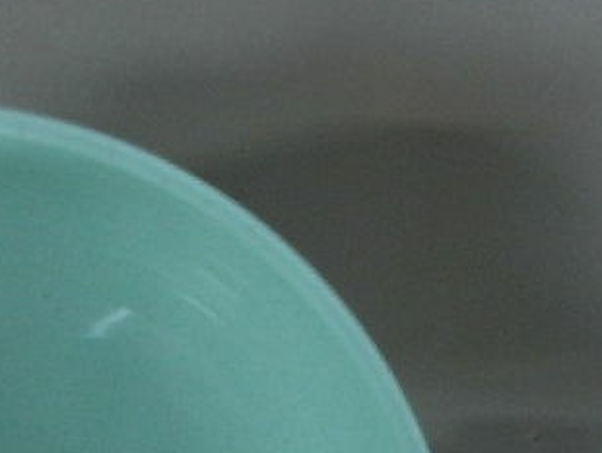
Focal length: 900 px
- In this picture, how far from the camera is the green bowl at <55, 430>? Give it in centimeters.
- 17.9 cm
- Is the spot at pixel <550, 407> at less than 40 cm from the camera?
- yes
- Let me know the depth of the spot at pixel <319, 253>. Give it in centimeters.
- 18.6 cm
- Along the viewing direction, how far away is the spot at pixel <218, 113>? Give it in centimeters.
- 18.3 cm
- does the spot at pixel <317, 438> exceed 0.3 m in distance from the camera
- no
